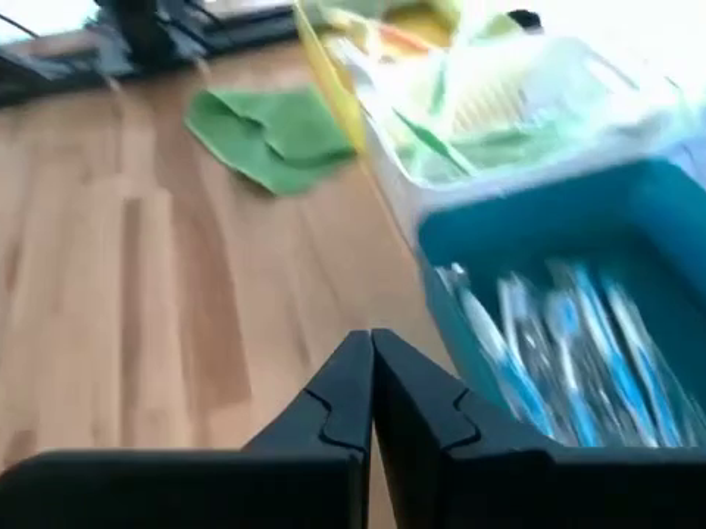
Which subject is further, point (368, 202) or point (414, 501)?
point (368, 202)

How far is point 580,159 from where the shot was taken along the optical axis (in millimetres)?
315

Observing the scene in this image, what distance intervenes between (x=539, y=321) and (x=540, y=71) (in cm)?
23.5

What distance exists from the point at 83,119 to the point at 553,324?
52.2cm

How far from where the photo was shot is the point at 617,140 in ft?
1.02

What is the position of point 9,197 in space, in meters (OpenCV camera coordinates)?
(-0.336, -0.066, 0.446)

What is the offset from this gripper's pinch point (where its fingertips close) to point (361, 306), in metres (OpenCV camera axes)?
(0.000, 0.012, 0.239)

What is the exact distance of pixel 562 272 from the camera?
1.144 ft

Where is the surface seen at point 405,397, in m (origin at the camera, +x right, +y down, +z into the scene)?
(0.008, 0.021, 0.074)

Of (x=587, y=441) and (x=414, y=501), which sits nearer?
(x=414, y=501)

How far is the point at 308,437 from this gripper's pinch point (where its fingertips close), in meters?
0.05

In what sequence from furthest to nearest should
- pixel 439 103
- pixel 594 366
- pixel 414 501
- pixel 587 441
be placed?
pixel 439 103
pixel 594 366
pixel 587 441
pixel 414 501

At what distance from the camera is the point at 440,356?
12.67 inches

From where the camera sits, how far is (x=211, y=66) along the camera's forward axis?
570 mm

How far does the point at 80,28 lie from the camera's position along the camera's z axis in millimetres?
649

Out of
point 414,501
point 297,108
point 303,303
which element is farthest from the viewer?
point 297,108

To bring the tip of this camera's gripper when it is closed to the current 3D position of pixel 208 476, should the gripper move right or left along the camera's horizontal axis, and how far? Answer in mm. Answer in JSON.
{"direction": "left", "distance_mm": 16}

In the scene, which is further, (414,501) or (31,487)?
(414,501)

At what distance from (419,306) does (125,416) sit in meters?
0.21

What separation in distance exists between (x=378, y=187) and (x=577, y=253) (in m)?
0.17

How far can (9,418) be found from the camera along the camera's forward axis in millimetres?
308

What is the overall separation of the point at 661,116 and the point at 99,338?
40.8 centimetres

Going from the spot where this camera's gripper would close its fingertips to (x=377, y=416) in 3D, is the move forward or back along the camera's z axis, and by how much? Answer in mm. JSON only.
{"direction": "back", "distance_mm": 19}

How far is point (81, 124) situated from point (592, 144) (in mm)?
508

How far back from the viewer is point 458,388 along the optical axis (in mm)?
75

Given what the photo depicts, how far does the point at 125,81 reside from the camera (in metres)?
0.56

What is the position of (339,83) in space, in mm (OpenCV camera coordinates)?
(-13, -164, 429)
